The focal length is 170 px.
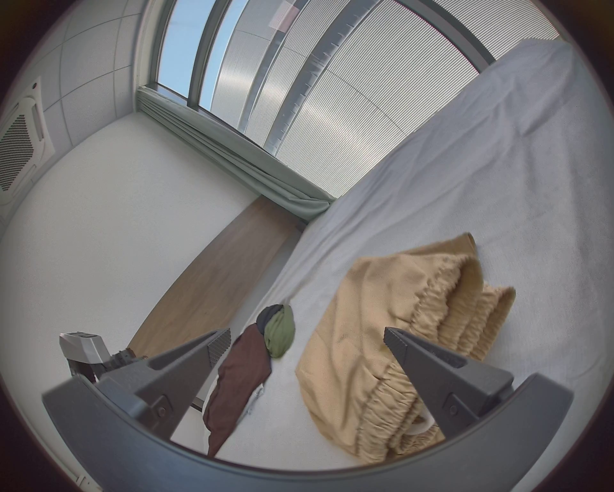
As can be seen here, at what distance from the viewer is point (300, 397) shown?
0.211 m

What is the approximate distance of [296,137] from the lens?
1.015 m

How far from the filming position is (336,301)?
0.248 meters

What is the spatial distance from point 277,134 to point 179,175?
85.7 cm

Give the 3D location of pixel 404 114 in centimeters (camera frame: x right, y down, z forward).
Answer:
(54.0, -72.5, 68.0)

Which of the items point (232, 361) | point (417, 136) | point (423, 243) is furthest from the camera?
point (417, 136)

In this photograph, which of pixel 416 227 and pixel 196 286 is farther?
pixel 196 286

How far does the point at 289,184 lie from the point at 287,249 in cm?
47.1

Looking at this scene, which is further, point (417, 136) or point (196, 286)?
point (196, 286)

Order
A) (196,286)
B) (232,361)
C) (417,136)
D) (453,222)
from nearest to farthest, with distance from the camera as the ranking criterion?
(453,222) < (232,361) < (417,136) < (196,286)

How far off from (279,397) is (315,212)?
3.575ft

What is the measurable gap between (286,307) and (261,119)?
55.18 inches

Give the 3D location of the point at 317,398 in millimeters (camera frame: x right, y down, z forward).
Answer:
(13, 180, 155)

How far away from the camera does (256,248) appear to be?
1.113 metres

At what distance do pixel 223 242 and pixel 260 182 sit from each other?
0.527m

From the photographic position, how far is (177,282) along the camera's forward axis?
79.5cm

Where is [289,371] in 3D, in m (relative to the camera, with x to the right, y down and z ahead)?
(-0.033, 0.254, 0.290)

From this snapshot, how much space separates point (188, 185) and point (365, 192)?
127.2 centimetres

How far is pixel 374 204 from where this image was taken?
0.496 meters

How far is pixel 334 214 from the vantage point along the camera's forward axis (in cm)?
87.8

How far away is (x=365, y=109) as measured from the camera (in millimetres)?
747

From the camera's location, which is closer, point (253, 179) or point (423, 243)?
point (423, 243)

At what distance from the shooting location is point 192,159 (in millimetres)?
1188
